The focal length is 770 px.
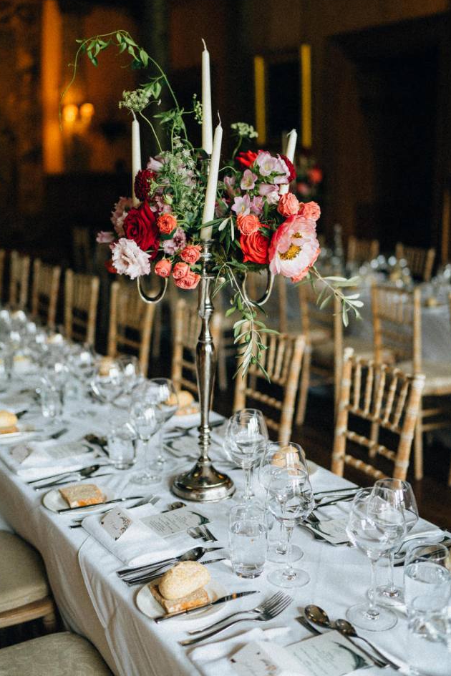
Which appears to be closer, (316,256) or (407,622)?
(407,622)

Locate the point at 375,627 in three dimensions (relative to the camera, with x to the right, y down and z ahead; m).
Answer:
(0.28, 0.54, 1.47)

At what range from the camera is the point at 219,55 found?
931cm

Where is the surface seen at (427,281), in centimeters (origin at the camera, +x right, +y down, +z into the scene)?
(162, -46, 620)

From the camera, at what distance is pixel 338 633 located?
1.45 meters

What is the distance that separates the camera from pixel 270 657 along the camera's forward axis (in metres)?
1.35

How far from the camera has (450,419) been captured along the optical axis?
4.92 metres

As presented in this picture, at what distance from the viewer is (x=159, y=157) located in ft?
6.24

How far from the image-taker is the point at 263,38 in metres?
8.70

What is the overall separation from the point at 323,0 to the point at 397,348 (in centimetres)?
467

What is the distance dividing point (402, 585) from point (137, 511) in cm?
69

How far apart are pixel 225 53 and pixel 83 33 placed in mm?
2730

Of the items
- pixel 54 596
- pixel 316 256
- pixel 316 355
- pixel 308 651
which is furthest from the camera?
pixel 316 355

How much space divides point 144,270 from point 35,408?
43.5 inches

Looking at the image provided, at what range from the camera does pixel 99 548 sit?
1781 mm

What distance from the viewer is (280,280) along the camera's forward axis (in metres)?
5.46

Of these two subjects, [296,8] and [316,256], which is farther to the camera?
[296,8]

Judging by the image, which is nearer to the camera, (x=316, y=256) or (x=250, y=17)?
(x=316, y=256)

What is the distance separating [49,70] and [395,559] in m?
10.2

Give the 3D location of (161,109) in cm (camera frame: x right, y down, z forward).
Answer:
(-69, -248, 824)

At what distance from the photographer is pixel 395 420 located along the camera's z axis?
7.93ft

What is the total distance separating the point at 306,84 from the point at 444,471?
5282 mm

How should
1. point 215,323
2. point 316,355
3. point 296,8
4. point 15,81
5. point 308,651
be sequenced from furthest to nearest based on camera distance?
point 15,81
point 296,8
point 316,355
point 215,323
point 308,651
